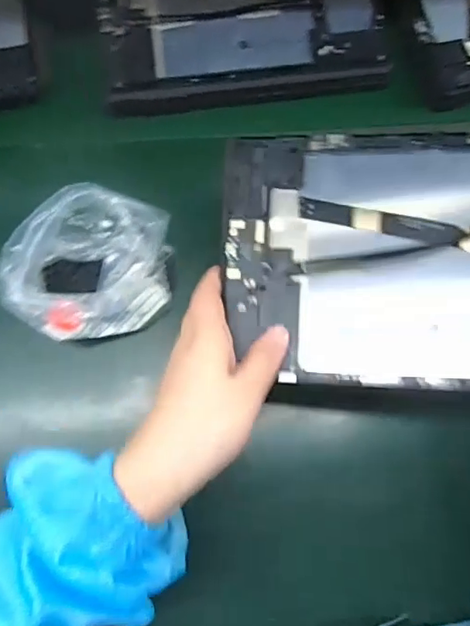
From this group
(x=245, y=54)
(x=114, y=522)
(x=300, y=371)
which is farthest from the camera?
(x=245, y=54)

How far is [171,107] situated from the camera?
0.452m

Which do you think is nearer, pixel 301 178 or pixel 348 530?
pixel 301 178

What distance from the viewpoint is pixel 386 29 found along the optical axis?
463mm

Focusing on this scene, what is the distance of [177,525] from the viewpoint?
10.84 inches

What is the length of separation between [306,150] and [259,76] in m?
0.163

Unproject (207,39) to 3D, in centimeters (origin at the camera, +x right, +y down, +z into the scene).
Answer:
(-2.4, -23.7, 46.2)

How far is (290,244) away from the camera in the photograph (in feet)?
1.033

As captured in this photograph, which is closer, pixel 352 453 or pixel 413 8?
pixel 352 453

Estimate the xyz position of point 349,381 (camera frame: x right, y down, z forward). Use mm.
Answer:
(64, 39, 297)

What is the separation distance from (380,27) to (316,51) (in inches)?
2.45

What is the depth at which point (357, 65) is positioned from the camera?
17.52 inches

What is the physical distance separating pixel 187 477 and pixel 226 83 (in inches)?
13.62

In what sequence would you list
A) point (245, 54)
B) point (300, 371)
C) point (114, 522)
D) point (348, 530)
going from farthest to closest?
1. point (245, 54)
2. point (348, 530)
3. point (300, 371)
4. point (114, 522)

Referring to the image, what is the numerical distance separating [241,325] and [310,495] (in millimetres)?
178

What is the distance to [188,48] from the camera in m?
0.459

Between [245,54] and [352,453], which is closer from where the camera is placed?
[352,453]

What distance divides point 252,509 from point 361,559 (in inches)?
3.47

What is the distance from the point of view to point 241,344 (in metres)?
0.300

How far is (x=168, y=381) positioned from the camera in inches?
10.46

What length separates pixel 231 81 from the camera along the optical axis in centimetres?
45.3

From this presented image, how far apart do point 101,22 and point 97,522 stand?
408mm

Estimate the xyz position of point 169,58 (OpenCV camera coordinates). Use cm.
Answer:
(-5.7, -21.7, 45.5)
